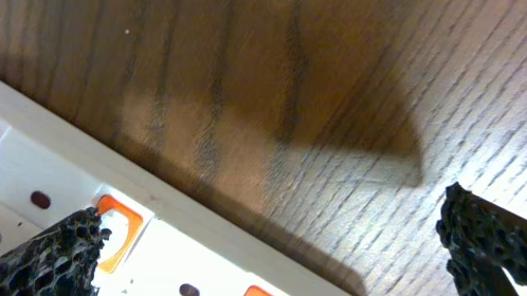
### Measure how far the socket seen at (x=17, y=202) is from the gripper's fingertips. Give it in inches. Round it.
3 inches

